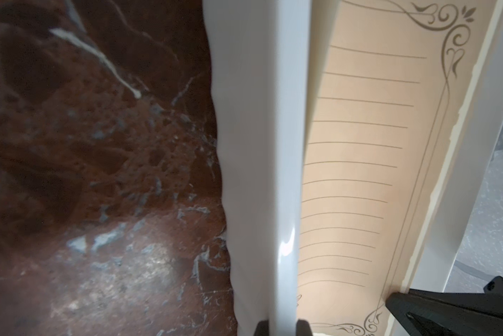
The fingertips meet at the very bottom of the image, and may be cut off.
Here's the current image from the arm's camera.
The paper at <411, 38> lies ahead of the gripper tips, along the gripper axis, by 0.100 m.
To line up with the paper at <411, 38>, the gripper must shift right.
